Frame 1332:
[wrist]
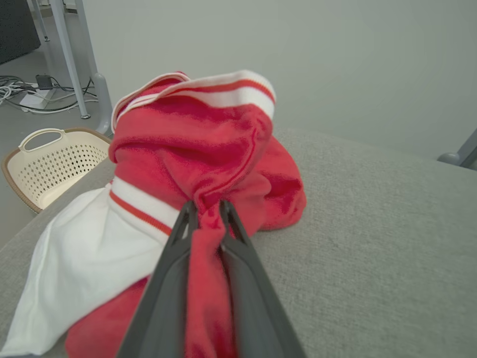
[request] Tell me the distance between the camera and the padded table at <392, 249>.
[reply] 18.6 cm
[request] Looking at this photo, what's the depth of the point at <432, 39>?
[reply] 49.2 cm
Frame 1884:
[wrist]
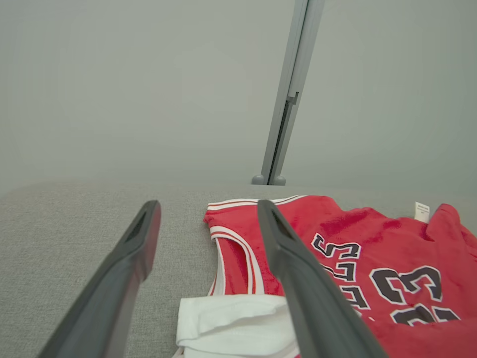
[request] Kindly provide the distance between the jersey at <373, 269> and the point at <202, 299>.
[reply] 20.0 cm
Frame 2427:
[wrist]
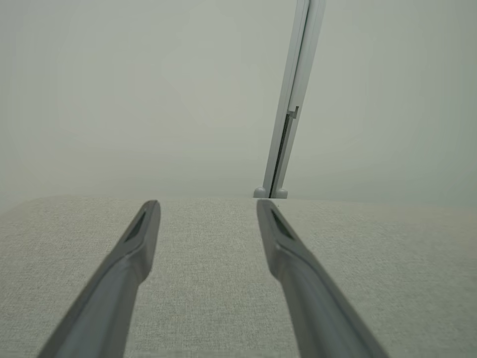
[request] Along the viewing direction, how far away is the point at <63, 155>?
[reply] 69.0 cm
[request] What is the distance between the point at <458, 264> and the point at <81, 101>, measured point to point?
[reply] 86.4 cm
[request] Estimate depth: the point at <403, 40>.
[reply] 70.4 cm
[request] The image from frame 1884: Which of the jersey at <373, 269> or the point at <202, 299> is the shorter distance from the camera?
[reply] the point at <202, 299>
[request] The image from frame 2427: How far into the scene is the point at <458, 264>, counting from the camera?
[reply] 34.8 cm
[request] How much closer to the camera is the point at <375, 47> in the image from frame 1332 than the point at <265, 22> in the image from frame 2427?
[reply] 11.3 cm
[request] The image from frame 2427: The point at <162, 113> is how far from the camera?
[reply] 68.9 cm
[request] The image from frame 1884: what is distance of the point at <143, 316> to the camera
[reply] 20.0 cm
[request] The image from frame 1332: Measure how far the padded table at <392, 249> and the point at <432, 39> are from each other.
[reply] 51.2 cm
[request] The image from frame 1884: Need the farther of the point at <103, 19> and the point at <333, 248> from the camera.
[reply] the point at <103, 19>
